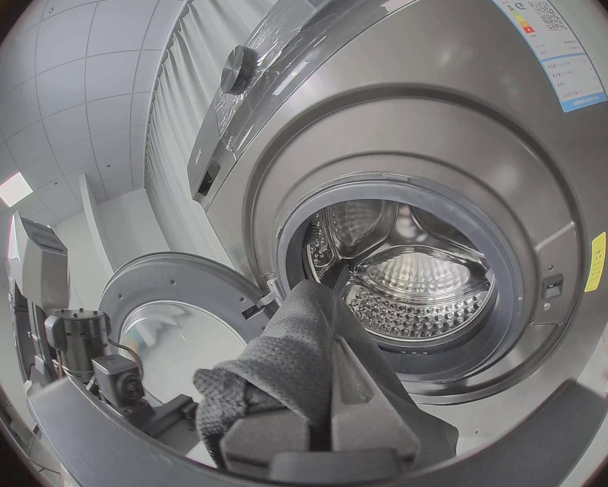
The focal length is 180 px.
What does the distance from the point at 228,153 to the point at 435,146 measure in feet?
0.812

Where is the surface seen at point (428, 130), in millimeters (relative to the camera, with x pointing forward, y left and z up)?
(99, -88, 81)

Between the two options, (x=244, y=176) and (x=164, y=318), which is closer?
(x=244, y=176)

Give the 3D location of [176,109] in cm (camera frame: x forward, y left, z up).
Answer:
(122.7, 119.9, 121.7)

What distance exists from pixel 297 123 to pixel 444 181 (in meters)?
0.140

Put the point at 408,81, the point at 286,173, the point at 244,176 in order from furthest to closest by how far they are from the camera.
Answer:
the point at 244,176 > the point at 286,173 > the point at 408,81

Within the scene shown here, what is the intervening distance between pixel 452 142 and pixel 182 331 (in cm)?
45.1

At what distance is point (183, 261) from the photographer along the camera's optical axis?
29.2cm

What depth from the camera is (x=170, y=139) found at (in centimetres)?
150.6

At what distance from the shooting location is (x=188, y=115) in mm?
1132

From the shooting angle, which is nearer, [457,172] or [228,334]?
[457,172]

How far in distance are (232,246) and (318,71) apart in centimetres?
32.7

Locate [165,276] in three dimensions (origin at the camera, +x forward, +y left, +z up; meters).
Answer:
(0.277, 0.245, -0.059)

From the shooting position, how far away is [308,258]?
0.351 metres

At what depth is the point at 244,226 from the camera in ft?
0.967

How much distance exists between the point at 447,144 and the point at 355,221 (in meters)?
0.409

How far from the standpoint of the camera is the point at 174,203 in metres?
2.070

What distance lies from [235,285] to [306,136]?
0.855 feet

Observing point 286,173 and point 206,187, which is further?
point 206,187

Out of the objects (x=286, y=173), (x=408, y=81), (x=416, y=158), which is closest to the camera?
(x=408, y=81)

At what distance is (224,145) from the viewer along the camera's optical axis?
22.5 cm

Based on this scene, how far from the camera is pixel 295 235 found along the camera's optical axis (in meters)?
0.245

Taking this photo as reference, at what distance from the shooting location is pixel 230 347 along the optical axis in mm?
305
